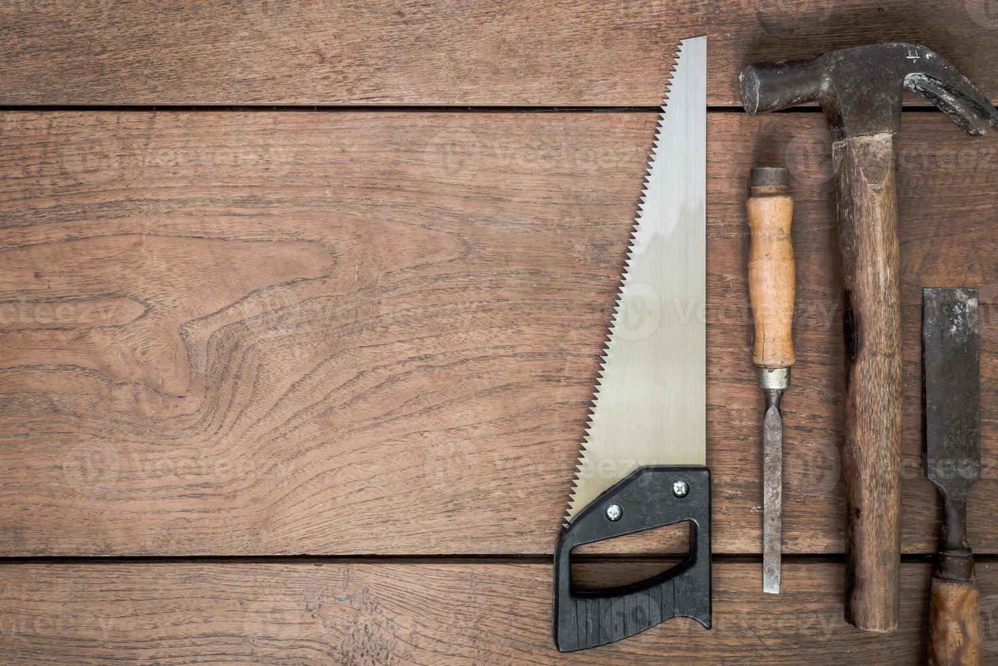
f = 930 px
Along whichever side is longest, how long is the rusty chisel at pixel [770, 334], in millimeters? No need to be exact. Write numbers in words.
Two hundred fifty-five millimetres.
Along whichever side is longest, how long is the worn chisel blade at pixel [772, 493], in millimeters? No need to be exact. Write numbers in words.
One hundred twenty-five millimetres.
Along whichever side is longest, how long is the saw teeth at pixel [623, 282], in millimeters? No need to be exact. Write numbers in words.
Three hundred ten millimetres.
